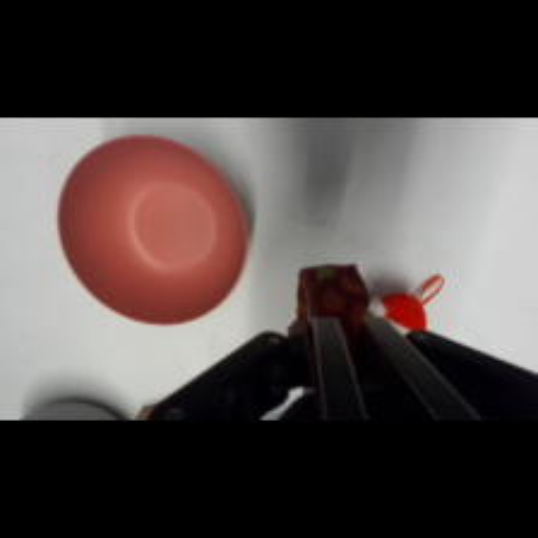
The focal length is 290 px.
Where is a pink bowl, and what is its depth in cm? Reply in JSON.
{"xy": [147, 224], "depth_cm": 31.6}
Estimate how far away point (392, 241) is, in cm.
31.6
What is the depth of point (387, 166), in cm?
29.5
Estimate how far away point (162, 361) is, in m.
0.368
